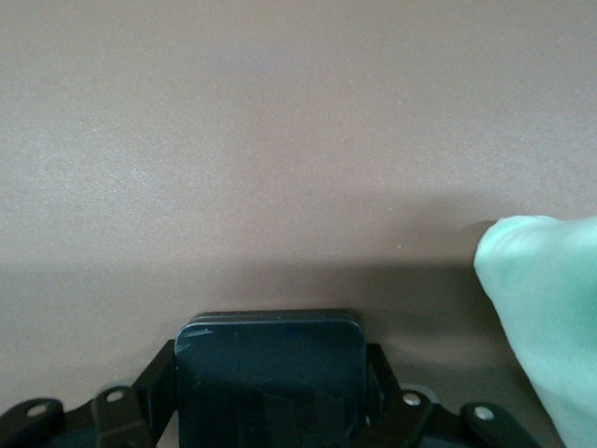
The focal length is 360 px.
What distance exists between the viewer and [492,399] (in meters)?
0.153

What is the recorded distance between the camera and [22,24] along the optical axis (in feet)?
0.488

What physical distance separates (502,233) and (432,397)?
7.4 centimetres

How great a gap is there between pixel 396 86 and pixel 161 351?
14.6 cm

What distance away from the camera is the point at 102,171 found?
148mm

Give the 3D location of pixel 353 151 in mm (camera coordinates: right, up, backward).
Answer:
(22, 31, -153)

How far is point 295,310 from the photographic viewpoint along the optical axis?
0.148m

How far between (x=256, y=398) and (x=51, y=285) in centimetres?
9.5

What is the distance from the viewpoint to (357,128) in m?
0.153

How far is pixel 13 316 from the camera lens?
0.145 metres

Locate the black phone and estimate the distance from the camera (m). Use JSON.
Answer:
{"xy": [270, 373], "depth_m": 0.133}

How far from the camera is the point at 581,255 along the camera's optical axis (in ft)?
0.333

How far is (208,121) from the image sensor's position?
0.151 m

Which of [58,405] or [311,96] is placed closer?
[58,405]

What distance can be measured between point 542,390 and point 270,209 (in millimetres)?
118

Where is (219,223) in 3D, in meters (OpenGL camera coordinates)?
(-0.034, 0.001, -0.150)

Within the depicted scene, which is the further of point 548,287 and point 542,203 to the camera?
point 542,203

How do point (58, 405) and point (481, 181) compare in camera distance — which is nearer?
point (58, 405)
